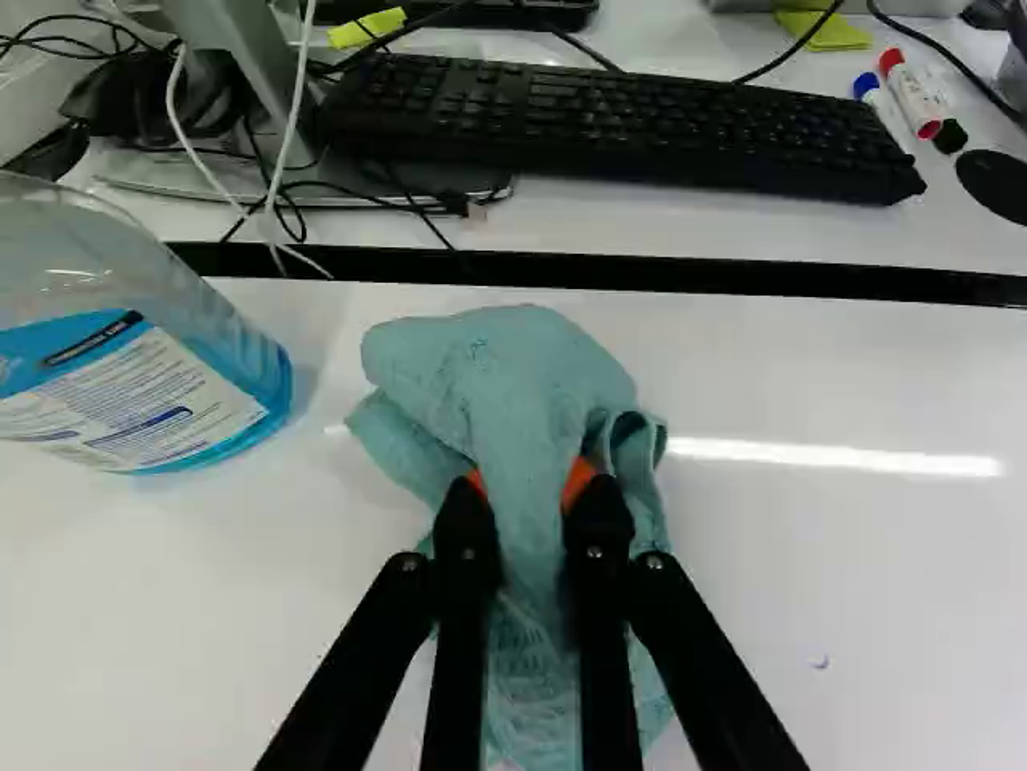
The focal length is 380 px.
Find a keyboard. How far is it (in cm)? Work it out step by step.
Position in the image: (511, 116)
Opposite edges: (327, 99), (903, 153)
Apparent size = sqrt((903 - 327)**2 + (153 - 99)**2) = 579 px
Physical size ~ 43.5 cm
Distance = focal length * physical size / apparent size = 380 * 43.5 / 579 = 28.5 cm
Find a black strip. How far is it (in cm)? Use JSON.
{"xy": [350, 264], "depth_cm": 27.8}
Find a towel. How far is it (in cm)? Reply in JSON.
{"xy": [507, 392], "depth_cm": 12.5}
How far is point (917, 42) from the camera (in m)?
0.387
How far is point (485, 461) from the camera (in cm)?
12.1
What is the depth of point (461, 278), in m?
0.275
